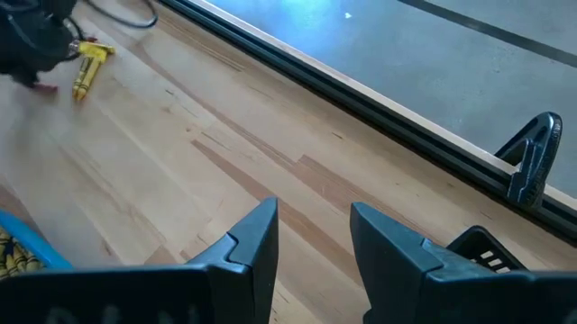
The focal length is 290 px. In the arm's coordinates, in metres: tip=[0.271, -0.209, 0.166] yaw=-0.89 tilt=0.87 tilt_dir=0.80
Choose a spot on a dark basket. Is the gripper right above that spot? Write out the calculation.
Dark basket: pixel (475, 246)
Spot straight below the gripper: (334, 276)
Gap right in the image ≈ 0.109 m
Gap up in the image ≈ 0.014 m
Image right, in the arm's axes = (cos(yaw), sin(yaw)) = (cos(-0.89), sin(-0.89)) = (0.629, -0.777)
Image up, in the arm's axes = (-sin(yaw), cos(yaw)) = (0.777, 0.629)
Move = gap right × image right + gap up × image up = 0.109 × (0.629, -0.777) + 0.014 × (0.777, 0.629) = (0.079, -0.076) m
Target = tip + move = (0.271, -0.209) + (0.079, -0.076) = (0.350, -0.285) m
Distance to move = √(0.079² + (-0.076)²) = 0.110 m
Lined up (within 0.02 m)? 0.110 ≥ 0.02, so no
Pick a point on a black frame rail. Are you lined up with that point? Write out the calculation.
Black frame rail: pixel (544, 211)
Spot straight below the gripper: (334, 276)
Gap right in the image ≈ 0.183 m
Gap up in the image ≈ 0.047 m
Image right, in the arm's axes = (cos(yaw), sin(yaw)) = (cos(-0.89), sin(-0.89)) = (0.629, -0.777)
Image up, in the arm's axes = (-sin(yaw), cos(yaw)) = (0.777, 0.629)
Move = gap right × image right + gap up × image up = 0.183 × (0.629, -0.777) + 0.047 × (0.777, 0.629) = (0.152, -0.113) m
Target = tip + move = (0.271, -0.209) + (0.152, -0.113) = (0.423, -0.322) m
Distance to move = √(0.152² + (-0.113)²) = 0.189 m
Lined up (within 0.02 m)? 0.189 ≥ 0.02, so no
